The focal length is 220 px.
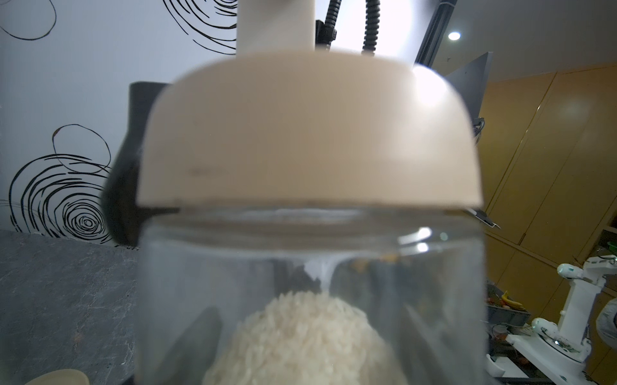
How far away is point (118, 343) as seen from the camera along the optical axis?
1.222ft

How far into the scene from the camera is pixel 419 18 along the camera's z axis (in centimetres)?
62.1

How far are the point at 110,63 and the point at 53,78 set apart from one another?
0.125m

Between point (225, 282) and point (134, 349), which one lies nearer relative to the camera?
point (225, 282)

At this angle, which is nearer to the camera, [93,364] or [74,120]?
[93,364]

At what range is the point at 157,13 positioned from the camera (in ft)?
1.639

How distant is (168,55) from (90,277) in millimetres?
512

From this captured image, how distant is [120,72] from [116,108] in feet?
0.265

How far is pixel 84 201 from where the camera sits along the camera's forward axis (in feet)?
1.892

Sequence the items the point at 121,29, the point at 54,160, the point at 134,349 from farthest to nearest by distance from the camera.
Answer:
the point at 54,160, the point at 121,29, the point at 134,349

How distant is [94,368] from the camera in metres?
0.332

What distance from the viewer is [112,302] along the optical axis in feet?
1.426

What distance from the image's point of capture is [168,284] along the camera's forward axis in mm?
67

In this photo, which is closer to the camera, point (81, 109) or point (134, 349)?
point (134, 349)

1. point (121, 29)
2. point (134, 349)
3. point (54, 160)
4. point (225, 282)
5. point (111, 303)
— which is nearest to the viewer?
point (225, 282)

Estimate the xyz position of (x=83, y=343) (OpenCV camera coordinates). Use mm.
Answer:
(-370, 231, 355)

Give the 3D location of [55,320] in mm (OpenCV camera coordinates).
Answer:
(-439, 205, 374)

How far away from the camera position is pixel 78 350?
34.5 cm

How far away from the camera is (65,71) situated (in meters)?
0.494

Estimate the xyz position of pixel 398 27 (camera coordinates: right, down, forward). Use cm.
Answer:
(26.5, -45.1, 61.7)

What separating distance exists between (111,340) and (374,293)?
0.512 meters

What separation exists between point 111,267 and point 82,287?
0.070 m

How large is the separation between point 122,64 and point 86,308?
508 millimetres
